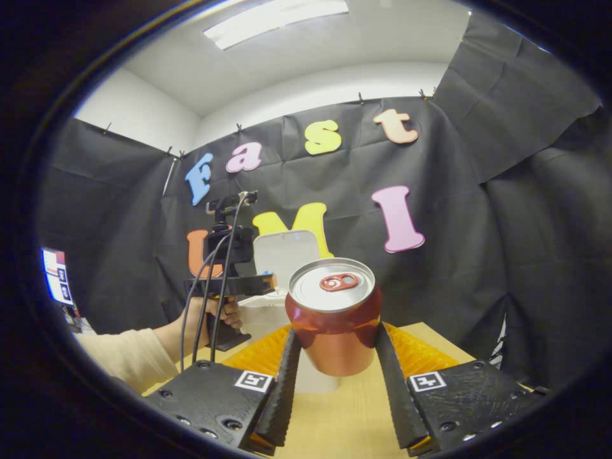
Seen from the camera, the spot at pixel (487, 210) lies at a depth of 57.7 cm.
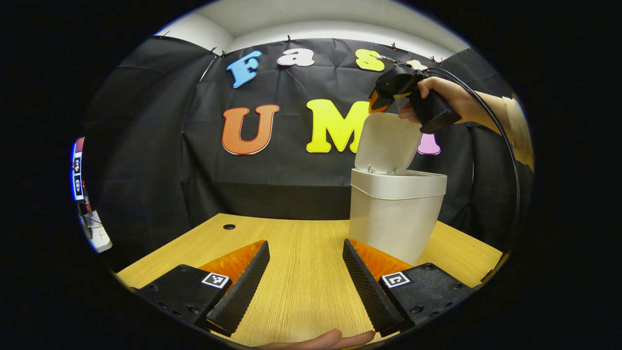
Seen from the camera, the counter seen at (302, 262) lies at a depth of 35.0 cm.
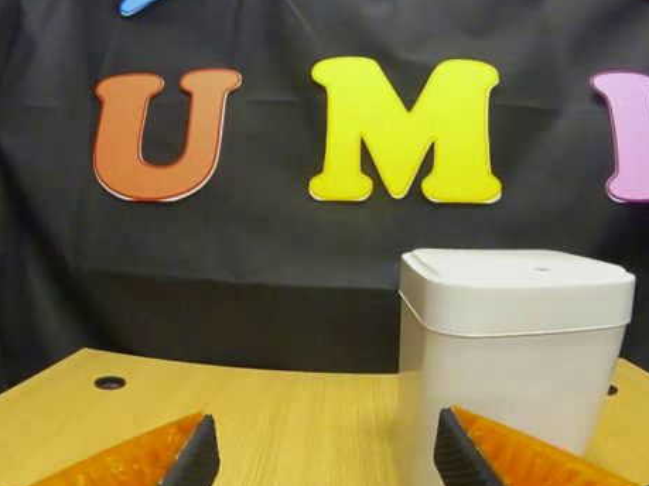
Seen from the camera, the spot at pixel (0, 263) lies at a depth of 72.4 cm.
